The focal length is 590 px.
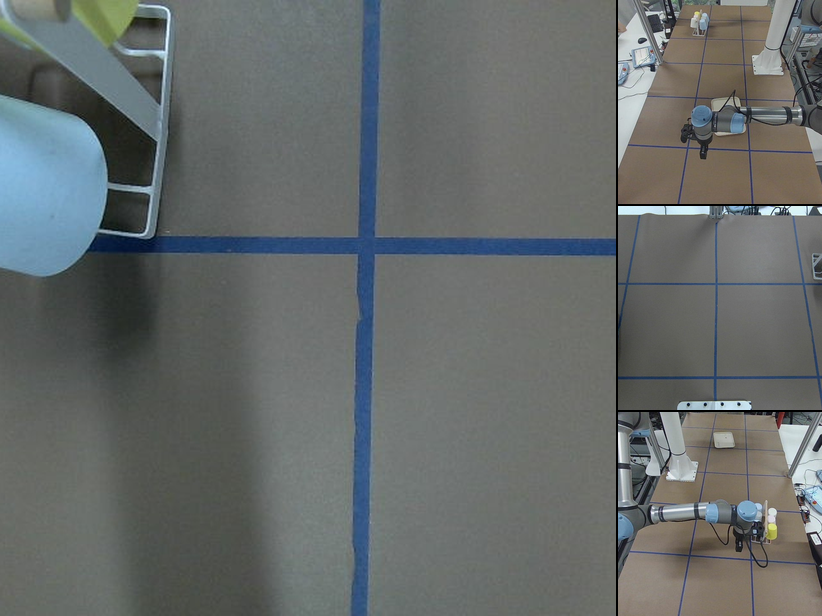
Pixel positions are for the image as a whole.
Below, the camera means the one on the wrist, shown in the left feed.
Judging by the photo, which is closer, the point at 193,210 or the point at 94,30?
the point at 94,30

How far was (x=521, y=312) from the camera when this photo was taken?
0.351 m

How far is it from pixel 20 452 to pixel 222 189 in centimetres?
20.4

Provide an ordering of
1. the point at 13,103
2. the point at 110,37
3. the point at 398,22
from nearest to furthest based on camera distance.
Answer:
1. the point at 13,103
2. the point at 110,37
3. the point at 398,22

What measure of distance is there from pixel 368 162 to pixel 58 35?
19.1 cm

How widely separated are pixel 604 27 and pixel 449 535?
30.8 cm

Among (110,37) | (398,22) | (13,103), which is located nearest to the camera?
(13,103)

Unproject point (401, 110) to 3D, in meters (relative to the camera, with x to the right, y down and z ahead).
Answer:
(0.054, -0.115, 0.347)

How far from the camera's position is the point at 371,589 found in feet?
1.182

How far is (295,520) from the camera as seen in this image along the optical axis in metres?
0.358

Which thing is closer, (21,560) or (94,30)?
(94,30)

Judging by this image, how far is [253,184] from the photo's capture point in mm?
350

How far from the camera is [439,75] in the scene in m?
0.346

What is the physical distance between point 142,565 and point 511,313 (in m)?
0.269

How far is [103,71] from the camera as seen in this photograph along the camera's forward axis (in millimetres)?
246

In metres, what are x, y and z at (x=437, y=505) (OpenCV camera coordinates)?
(0.077, 0.118, 0.357)

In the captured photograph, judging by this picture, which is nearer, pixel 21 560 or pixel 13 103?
pixel 13 103

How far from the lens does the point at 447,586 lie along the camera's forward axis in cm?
36.0

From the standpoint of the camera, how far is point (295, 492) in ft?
1.173

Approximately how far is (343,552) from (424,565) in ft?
0.163

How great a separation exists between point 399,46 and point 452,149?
0.067 m

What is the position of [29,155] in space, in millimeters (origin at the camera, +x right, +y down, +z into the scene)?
(-108, -59, 225)

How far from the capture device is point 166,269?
1.158ft
